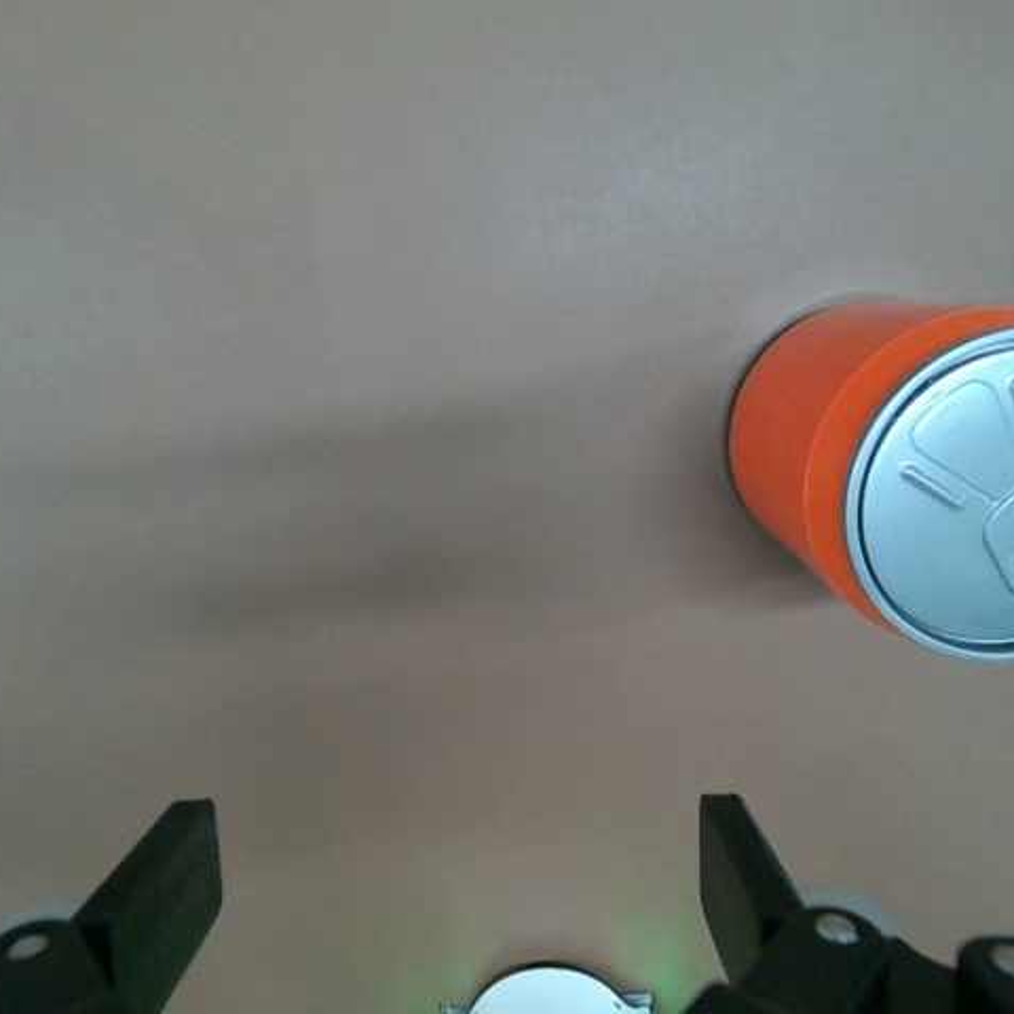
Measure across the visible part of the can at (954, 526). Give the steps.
Physical size ≈ 17.1 cm
Edge pixels: (950, 654), (963, 306)
Size in the image = √((963 - 950)² + (654 - 306)²) = 348 px
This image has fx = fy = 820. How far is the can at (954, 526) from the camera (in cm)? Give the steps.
Depth = focal length · physical size / size in the image = 820 · 17.1 / 348 = 40.3 cm
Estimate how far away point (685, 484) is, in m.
0.594
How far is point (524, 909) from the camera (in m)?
0.692
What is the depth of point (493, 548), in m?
0.610
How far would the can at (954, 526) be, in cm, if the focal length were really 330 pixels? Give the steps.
Depth = focal length · physical size / size in the image = 330 · 17.1 / 348 = 16.2 cm
